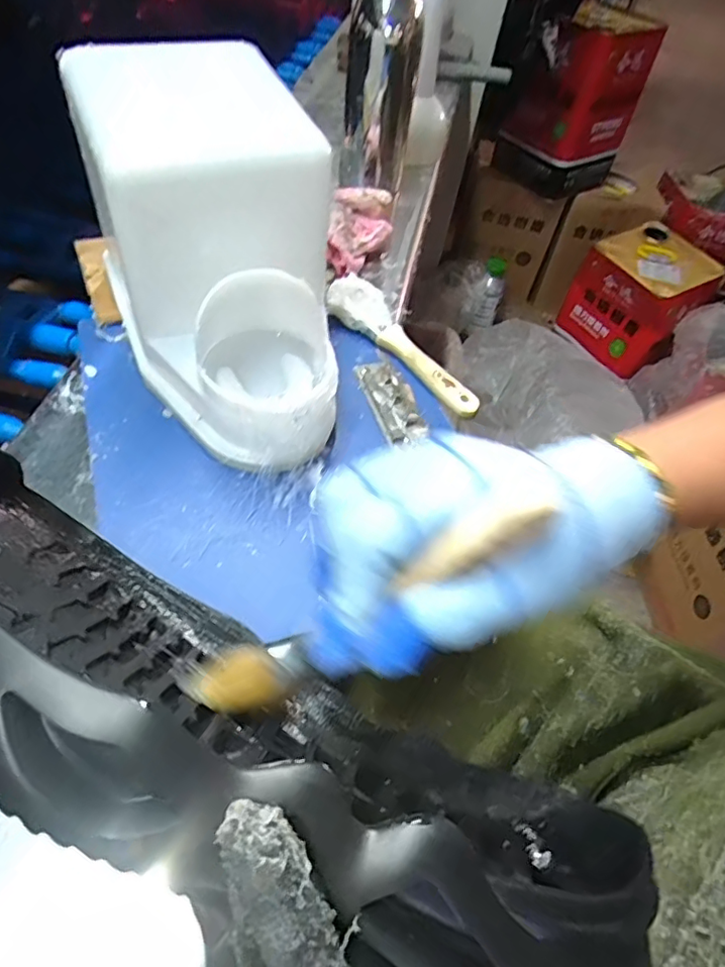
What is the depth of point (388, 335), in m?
0.459
